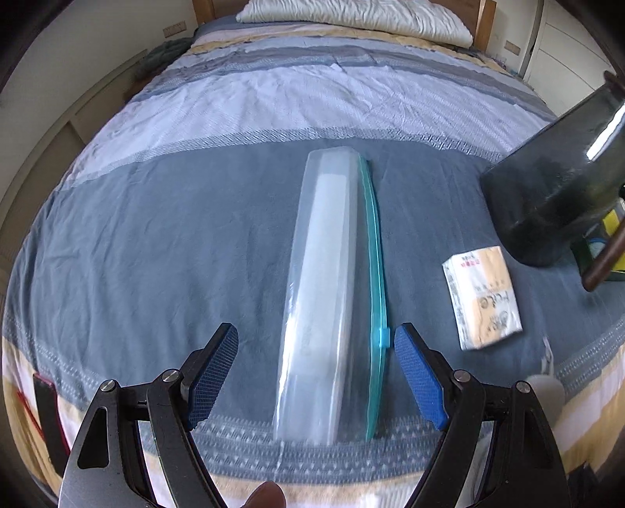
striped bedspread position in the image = column 156, row 242
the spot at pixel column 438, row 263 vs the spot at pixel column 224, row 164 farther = The spot at pixel column 224, row 164.
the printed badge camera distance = Not visible.
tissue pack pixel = column 483, row 299
